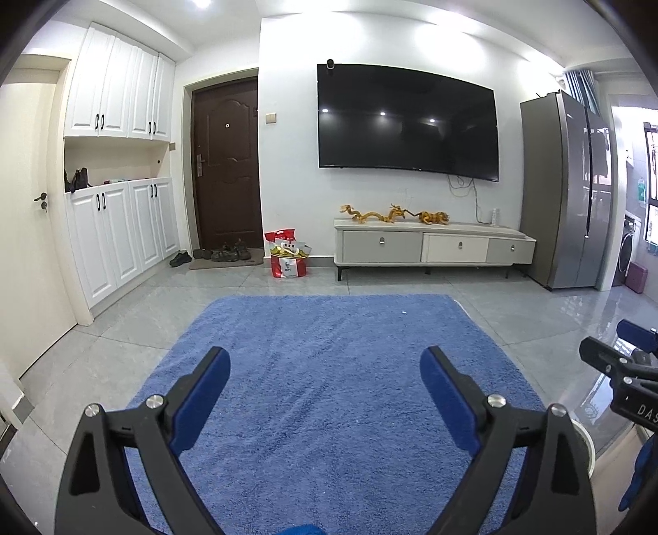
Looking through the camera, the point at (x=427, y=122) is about 159 cm away.
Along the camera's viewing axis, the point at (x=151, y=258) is 201 cm out.
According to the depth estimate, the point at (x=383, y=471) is 20 cm from the camera.
